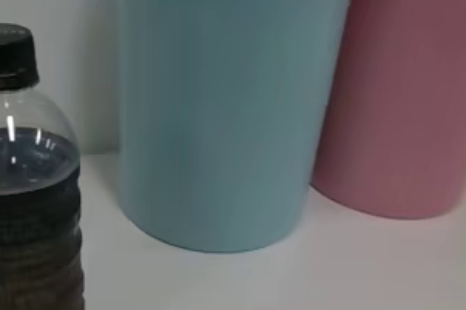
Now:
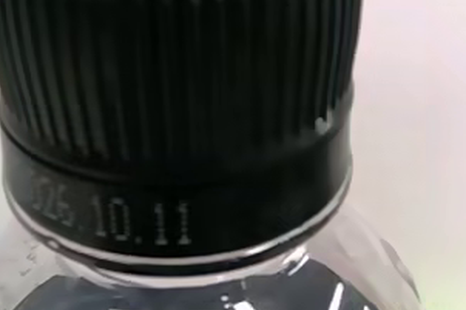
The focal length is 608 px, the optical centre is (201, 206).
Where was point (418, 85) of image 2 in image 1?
out of view
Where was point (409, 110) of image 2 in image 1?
out of view
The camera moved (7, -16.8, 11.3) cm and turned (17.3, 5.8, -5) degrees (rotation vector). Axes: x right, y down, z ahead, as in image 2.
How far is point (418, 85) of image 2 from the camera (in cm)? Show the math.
Match in image 1: out of view, so can't triangulate
Depth by eye: about 44.9 cm
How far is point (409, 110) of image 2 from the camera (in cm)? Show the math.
Match in image 1: out of view, so can't triangulate
Depth by eye: about 45.3 cm
